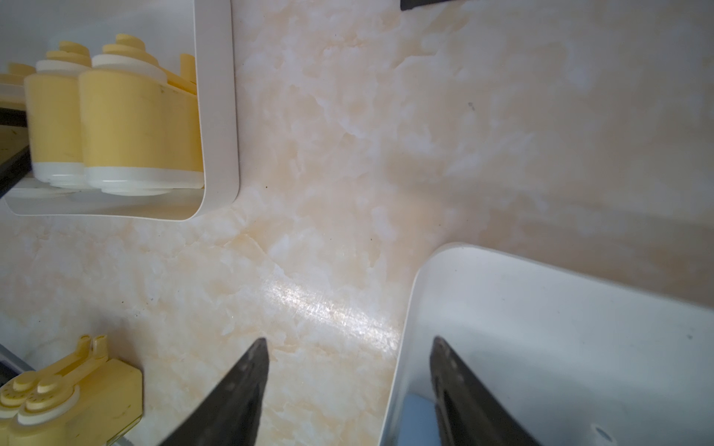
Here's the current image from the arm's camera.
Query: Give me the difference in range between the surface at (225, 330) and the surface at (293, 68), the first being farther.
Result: 0.041 m
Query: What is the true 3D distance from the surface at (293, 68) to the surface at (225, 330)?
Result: 0.221 m
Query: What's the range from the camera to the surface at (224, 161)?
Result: 0.192 m
